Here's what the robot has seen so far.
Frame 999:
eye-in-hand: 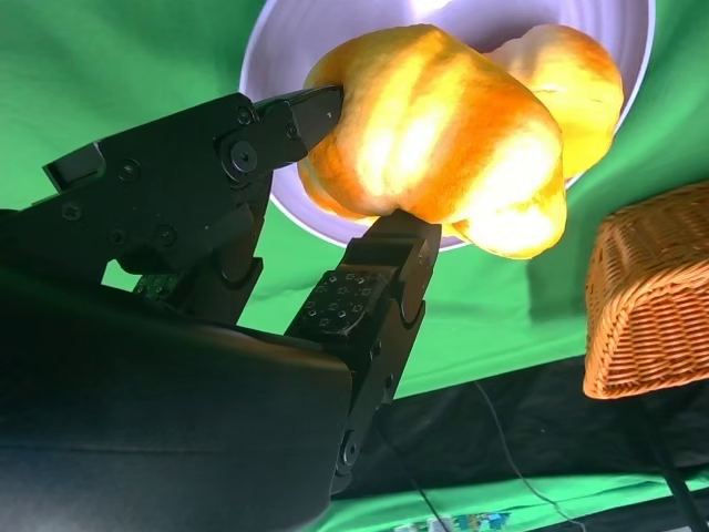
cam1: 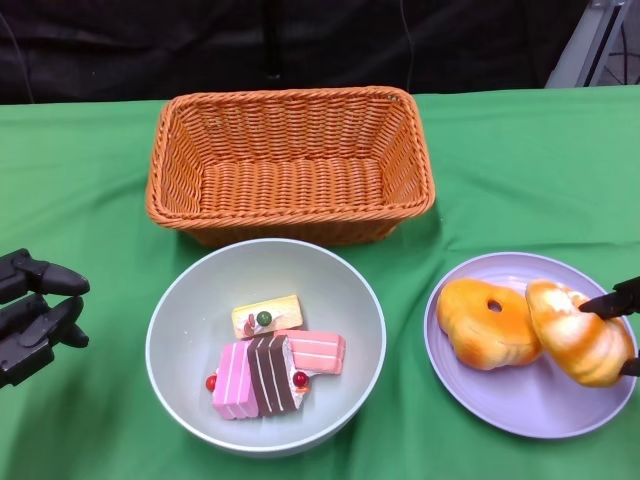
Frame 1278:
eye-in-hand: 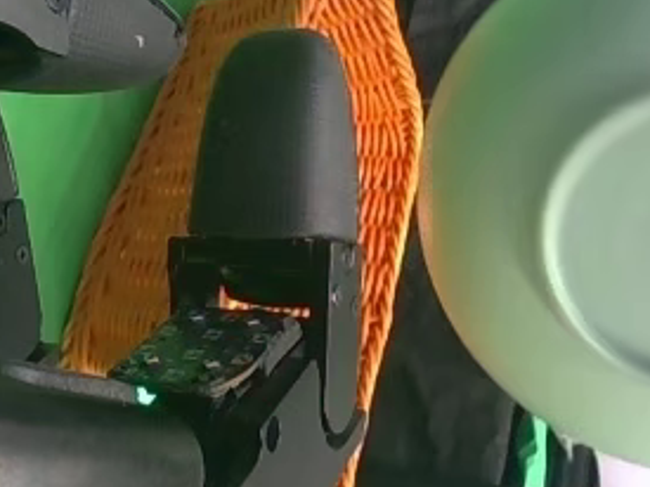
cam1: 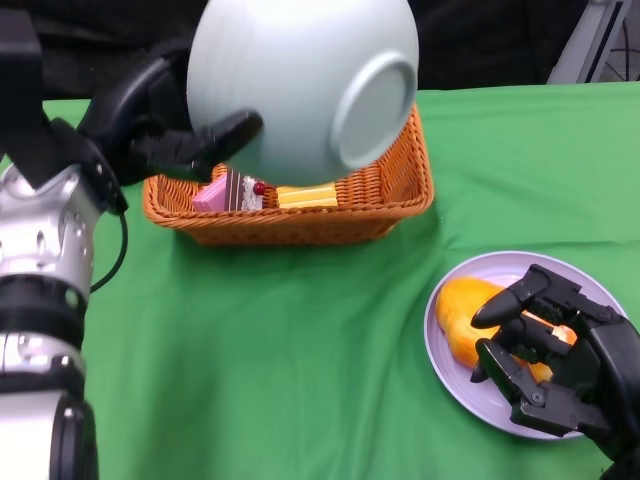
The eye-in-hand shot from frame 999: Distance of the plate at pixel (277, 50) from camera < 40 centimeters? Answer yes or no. Yes.
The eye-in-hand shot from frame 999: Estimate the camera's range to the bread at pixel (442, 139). 14.7 centimeters from the camera.
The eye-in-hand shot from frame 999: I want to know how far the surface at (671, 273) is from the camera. 24.4 centimeters or so.
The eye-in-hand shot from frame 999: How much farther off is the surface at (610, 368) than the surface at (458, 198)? About 22.6 centimeters further away.
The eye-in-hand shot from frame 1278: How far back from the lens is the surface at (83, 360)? Its depth is about 36.3 centimeters.
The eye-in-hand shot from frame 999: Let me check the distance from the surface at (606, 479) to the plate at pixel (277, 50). Somewhere around 81.7 centimeters.
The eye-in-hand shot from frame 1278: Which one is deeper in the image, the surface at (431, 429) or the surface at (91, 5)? The surface at (431, 429) is further away.
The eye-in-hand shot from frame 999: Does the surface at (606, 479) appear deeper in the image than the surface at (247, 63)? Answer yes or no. Yes.
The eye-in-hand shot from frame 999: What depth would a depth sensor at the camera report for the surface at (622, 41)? It's 19.6 centimeters away.
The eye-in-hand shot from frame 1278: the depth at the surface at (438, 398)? 93.8 centimeters.
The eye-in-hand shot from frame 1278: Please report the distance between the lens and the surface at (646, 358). Somewhere near 28.5 centimeters.
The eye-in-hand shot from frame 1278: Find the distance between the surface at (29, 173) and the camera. It's roughly 34.7 centimeters from the lens.
